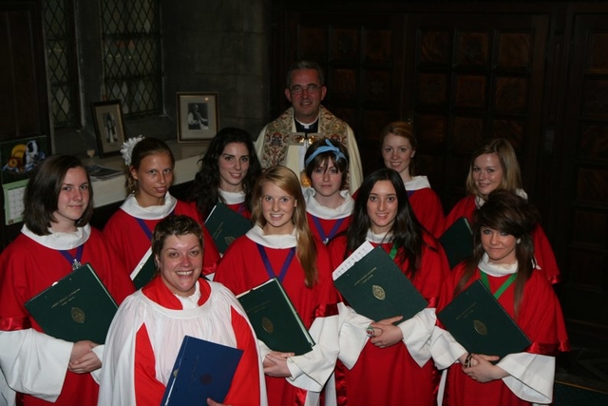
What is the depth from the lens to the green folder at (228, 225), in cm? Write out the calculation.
Edges: (217, 249), (250, 219)
Physical size across the line of sight ~ 26.1 cm
Size in the image = sqrt((250 - 217)**2 + (249 - 219)**2) = 45 px
Focal length ~ 730 px
Depth = focal length * physical size / size in the image = 730 * 26.1 / 45 = 423.4 cm
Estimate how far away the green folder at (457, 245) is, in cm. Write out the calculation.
Edges: (453, 222), (467, 258)
Physical size across the line of sight ~ 22.0 cm
Size in the image = sqrt((467 - 453)**2 + (258 - 222)**2) = 39 px
Depth = focal length * physical size / size in the image = 730 * 22.0 / 39 = 411.8 cm
